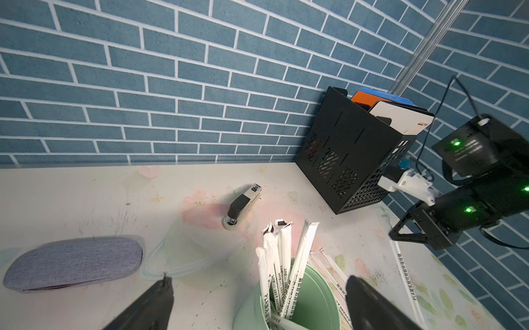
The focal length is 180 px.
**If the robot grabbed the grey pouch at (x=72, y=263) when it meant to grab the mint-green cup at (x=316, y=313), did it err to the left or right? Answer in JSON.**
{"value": "left"}

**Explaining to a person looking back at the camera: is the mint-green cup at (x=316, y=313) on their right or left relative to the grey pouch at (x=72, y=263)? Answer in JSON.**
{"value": "left"}

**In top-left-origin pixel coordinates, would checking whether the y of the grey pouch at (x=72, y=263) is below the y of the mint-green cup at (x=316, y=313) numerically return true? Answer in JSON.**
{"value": "yes"}

